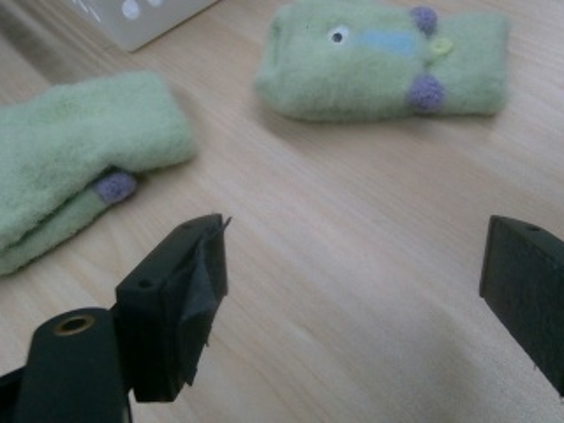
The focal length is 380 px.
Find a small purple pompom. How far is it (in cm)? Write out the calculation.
Location: (115, 187)
Edges: (99, 197), (131, 175)
Size in the image = sqrt((131 - 99)**2 + (197 - 175)**2) = 39 px
True size ~ 1.5 cm
Depth = focal length * true size / size in the image = 380 * 1.5 / 39 = 14.6 cm
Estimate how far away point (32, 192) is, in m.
0.142
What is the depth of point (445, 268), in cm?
13.7
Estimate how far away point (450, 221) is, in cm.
14.6
